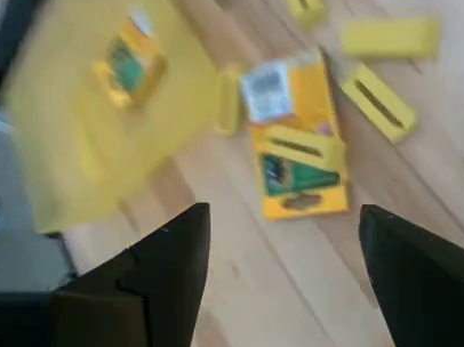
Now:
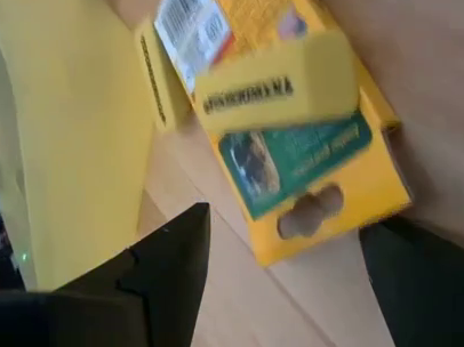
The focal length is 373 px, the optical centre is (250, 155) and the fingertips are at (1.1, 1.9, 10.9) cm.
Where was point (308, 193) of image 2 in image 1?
[305, 194]
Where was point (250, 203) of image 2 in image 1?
[269, 189]
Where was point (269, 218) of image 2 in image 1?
[279, 199]
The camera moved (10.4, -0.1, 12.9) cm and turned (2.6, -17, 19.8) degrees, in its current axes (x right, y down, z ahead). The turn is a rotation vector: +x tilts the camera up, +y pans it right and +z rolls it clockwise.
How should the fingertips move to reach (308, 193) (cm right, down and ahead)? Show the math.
Same point in image 1: (305, 194)
Lens distortion: small
Without the rotation = (305, 194) rotated by (-2.6, 17, -19.8) degrees = (440, 172)
Shift in x = 440 - 308 = 132 px
Pixels from centre = 440 - 250 = 190 px
Depth = (focal length × move right - pixels from centre × move ahead) / shift = (373 × 10.4 - 190 × 12.9) / 132 = (3879.2 - 2451) / 132 = 1428.2 / 132 = 10.8 cm
Right of the camera = (x - centre x) × depth / focal length = (308 - 250) × 10.8 / 373 = 1.7 cm
Down from the camera = (y - centre y) × depth / focal length = (193 - 155) × 10.8 / 373 = 1.1 cm
Offset = (right, down, depth) - fingertips = (1.7, 1.1, 10.8) - (1.1, 1.9, 10.9) = (0.6, -0.8, -0.1) cm
Between the fingers? yes
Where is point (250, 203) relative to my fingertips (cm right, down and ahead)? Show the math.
Same point in image 1: (269, 189)
Lens distortion: small
Without the rotation = (269, 189) rotated by (-2.6, 17, -19.8) degrees = (398, 180)
Shift in x = 398 - 250 = 148 px
Pixels from centre = 398 - 250 = 148 px
Depth = (focal length × move right - pixels from centre × move ahead) / shift = (373 × 10.4 - 148 × 12.9) / 148 = (3879.2 - 1909.2) / 148 = 1970 / 148 = 13.3 cm
Right of the camera = (x - centre x) × depth / focal length = (250 - 250) × 13.3 / 373 = 0.0 cm
Down from the camera = (y - centre y) × depth / focal length = (203 - 155) × 13.3 / 373 = 1.7 cm
Offset = (right, down, depth) - fingertips = (0.0, 1.7, 13.3) - (1.1, 1.9, 10.9) = (-1.1, -0.2, 2.4) cm
Between the fingers? no
